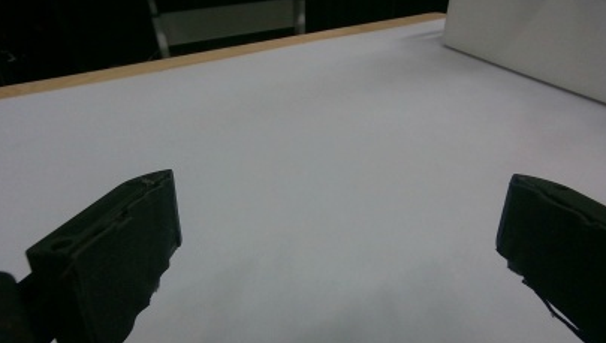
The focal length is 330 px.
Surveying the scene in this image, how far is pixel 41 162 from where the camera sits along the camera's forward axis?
25.1 centimetres

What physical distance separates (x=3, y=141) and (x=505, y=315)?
1.242ft

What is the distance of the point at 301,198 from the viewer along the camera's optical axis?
22.1 cm

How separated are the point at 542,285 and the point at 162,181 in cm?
9.5

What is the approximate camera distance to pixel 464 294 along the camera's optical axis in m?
0.166

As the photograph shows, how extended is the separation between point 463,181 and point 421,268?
0.089 metres

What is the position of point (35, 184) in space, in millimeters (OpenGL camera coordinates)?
(-189, -10, -231)

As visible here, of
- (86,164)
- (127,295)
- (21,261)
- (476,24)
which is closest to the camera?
(127,295)

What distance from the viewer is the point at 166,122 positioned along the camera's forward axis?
0.298m

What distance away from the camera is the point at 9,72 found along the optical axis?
117.9 centimetres

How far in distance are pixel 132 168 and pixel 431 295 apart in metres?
0.220

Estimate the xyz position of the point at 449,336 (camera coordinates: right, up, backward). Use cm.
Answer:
(6.9, -7.7, -14.9)

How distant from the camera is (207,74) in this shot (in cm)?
38.3

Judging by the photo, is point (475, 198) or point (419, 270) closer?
point (419, 270)

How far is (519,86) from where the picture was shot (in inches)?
14.18

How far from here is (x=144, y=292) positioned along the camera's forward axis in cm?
7.4

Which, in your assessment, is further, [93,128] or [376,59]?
[376,59]

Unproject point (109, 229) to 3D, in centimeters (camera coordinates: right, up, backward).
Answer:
(-3.7, -1.1, -6.3)

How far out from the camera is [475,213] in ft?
0.689

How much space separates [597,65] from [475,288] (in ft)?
0.986

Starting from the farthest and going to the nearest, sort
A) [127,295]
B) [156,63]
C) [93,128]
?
[156,63]
[93,128]
[127,295]

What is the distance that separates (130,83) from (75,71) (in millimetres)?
1316

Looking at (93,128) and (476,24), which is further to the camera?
(476,24)
